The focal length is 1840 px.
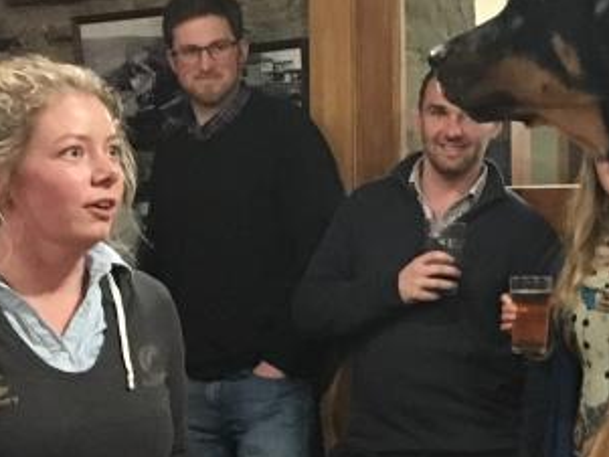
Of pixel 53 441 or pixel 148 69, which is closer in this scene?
pixel 53 441

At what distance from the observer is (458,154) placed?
399 cm

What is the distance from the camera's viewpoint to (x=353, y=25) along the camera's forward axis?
15.6 feet

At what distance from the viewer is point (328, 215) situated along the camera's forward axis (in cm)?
449

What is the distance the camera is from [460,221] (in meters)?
4.04

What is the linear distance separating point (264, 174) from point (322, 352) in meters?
0.46

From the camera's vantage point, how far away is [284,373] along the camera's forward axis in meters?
4.45

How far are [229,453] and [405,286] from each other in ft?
2.64

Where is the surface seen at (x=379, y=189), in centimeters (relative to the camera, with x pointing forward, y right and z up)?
(420, 17, 9)

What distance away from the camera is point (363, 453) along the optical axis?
3.97 m

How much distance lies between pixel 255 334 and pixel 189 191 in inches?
16.4

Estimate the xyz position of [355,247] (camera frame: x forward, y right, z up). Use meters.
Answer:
(4.18, 0.12, -0.04)

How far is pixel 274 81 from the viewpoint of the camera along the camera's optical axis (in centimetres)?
493

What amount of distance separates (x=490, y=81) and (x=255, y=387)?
2881mm

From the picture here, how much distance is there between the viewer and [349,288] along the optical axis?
4.10m

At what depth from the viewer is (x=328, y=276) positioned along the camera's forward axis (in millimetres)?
4186

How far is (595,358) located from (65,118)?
1775 millimetres

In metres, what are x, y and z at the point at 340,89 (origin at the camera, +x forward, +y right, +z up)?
(4.78, 0.09, 0.36)

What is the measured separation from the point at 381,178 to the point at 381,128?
0.50m
